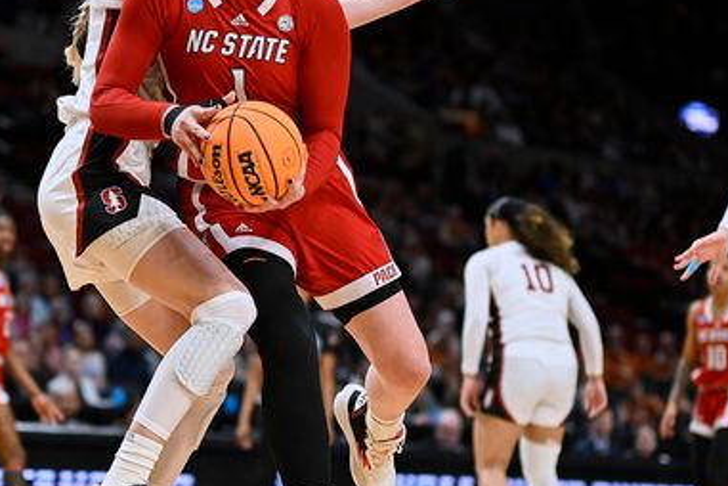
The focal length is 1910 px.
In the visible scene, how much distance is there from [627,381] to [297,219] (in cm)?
1500

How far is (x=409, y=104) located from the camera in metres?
31.9

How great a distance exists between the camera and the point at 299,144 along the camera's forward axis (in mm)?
5373

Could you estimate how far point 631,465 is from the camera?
1567 cm

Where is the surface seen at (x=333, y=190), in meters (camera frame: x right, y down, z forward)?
(-0.10, -0.16, 5.98)

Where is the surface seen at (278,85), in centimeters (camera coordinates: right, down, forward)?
(-26, -48, 584)

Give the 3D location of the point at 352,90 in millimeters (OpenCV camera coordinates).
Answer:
(-189, -2507, 31480)

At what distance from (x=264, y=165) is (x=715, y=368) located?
784cm

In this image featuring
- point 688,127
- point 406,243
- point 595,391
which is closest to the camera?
point 595,391

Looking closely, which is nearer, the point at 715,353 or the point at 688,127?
the point at 715,353

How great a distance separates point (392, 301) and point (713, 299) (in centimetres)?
697

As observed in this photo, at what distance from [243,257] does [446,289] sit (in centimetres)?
1703

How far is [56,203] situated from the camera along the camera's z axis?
601 cm

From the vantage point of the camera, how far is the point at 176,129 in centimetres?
532

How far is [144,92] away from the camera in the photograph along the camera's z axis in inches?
245

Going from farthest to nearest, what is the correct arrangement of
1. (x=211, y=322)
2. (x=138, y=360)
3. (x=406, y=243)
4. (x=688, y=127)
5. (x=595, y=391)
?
(x=688, y=127)
(x=406, y=243)
(x=138, y=360)
(x=595, y=391)
(x=211, y=322)

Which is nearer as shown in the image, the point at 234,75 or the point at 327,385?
the point at 234,75

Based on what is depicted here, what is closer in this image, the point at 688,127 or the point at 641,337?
the point at 641,337

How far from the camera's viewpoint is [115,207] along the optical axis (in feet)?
19.1

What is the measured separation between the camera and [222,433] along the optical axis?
14301mm

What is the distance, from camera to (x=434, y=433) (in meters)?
16.4

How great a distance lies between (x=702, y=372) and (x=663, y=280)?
643 inches

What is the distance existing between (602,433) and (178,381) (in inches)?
468
